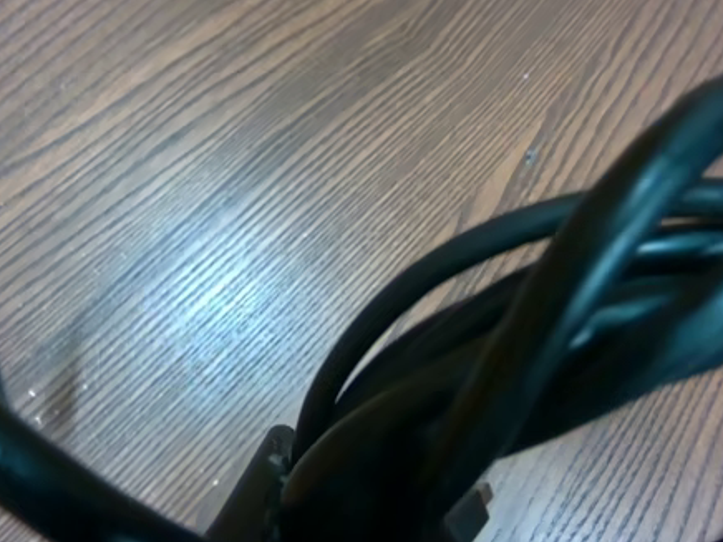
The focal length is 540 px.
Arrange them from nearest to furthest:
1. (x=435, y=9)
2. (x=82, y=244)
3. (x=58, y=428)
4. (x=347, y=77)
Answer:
(x=58, y=428) < (x=82, y=244) < (x=347, y=77) < (x=435, y=9)

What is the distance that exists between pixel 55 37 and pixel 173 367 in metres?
0.169

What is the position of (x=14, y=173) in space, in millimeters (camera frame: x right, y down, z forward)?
(-152, -43, 229)

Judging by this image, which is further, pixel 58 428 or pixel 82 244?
pixel 82 244

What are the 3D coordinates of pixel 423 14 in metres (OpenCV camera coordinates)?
(0.034, -0.143, 0.298)

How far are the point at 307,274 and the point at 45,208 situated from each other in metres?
0.117

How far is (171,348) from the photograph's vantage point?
0.222 meters

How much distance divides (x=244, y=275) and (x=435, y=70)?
151 millimetres

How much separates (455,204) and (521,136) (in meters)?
0.058

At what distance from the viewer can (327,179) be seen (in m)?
0.258

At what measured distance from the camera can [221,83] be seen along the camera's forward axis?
261mm

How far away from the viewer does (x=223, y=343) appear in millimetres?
227

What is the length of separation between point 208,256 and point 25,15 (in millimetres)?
149

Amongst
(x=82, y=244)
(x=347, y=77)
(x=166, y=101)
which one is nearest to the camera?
(x=82, y=244)

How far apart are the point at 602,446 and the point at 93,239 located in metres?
0.245

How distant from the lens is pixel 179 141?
0.248m

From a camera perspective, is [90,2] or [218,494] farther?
[90,2]

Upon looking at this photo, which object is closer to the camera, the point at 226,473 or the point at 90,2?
the point at 226,473

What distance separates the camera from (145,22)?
10.31 inches

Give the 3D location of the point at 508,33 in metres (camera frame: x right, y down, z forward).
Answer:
(0.083, -0.135, 0.306)

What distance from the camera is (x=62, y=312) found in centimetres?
21.7

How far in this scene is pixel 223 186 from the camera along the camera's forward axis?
247 mm

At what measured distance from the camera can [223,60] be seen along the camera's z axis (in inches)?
10.42
